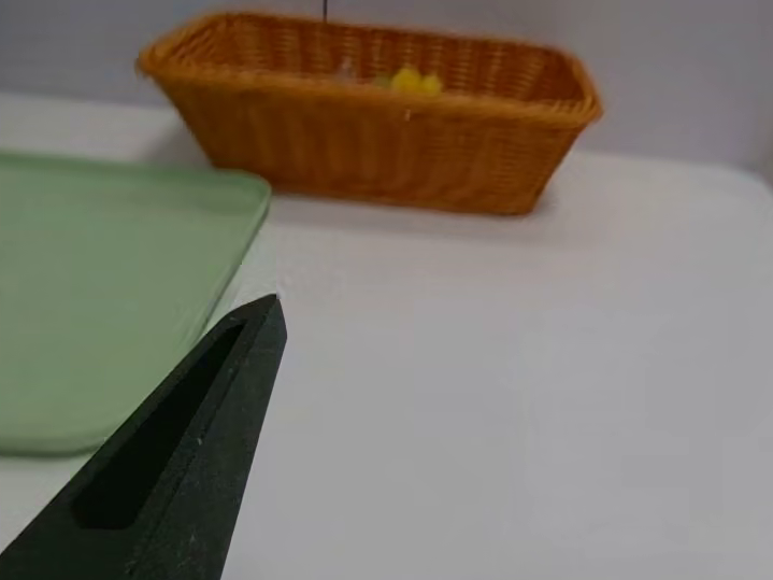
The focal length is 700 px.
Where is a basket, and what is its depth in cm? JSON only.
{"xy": [370, 160], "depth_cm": 45.7}
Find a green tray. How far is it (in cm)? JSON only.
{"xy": [12, 279], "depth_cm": 35.2}
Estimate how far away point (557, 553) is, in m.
0.25
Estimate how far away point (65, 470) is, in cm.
25.8
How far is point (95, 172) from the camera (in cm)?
46.0
